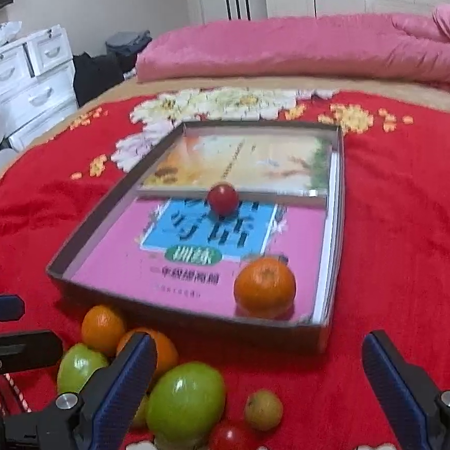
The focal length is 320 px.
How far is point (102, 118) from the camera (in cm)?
53.9
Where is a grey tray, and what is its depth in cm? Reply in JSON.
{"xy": [192, 314], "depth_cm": 18.4}
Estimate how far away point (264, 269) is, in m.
0.201
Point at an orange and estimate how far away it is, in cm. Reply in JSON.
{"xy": [265, 287], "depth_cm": 19.4}
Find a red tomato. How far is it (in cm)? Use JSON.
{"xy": [222, 198], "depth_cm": 28.3}
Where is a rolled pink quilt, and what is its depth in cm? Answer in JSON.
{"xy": [368, 49], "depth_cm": 60.4}
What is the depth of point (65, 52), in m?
1.142
